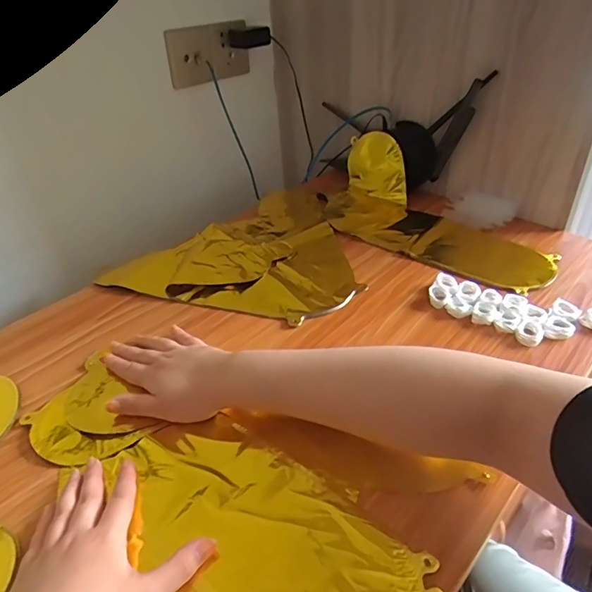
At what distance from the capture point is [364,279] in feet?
2.056

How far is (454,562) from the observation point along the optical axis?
33.9cm

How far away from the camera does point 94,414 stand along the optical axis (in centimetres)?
45.9

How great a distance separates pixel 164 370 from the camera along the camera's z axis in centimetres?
45.7

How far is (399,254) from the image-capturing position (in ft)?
2.159

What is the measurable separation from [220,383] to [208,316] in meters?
0.164

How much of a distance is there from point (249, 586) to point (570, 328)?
0.418m

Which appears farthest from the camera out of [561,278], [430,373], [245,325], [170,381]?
[561,278]

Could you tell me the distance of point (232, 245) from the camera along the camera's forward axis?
688mm

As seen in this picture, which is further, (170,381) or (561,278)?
(561,278)

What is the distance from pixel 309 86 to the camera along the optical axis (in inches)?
34.91

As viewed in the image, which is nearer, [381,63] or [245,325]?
[245,325]

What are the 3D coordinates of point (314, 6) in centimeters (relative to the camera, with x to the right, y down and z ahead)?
(3.2, -49.1, 79.1)

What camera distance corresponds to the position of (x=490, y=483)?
1.246 ft

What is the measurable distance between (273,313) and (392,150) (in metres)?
0.390

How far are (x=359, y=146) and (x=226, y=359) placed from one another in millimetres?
533

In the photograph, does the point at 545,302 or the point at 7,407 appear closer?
the point at 7,407

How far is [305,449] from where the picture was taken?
426 millimetres

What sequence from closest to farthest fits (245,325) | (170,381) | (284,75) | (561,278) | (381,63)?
(170,381) < (245,325) < (561,278) < (381,63) < (284,75)

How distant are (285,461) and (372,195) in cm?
53.6

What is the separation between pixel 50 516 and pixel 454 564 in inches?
12.26

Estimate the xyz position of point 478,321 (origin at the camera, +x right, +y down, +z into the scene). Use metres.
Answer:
(0.212, 0.029, 0.542)

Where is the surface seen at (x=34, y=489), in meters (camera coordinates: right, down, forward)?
(-0.224, 0.166, 0.400)
